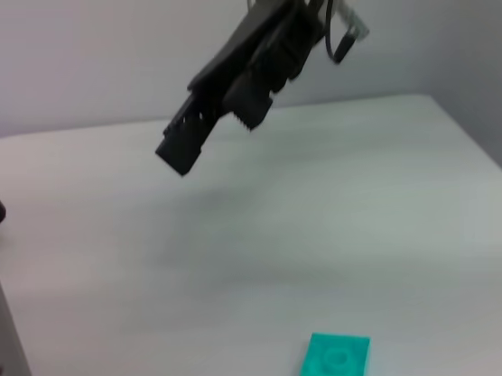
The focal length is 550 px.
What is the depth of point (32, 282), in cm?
39.6
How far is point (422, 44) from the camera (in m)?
0.71
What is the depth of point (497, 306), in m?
0.32
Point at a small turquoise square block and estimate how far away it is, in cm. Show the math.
Position in the image: (337, 358)
Opposite edges: (304, 359), (365, 367)
Span in the image = √((365 - 304)² + (367 - 359)²) = 62 px
Real span ≈ 3.0 cm
Distance = focal length × real span / span in the image = 550 × 3.0 / 62 = 26.6 cm
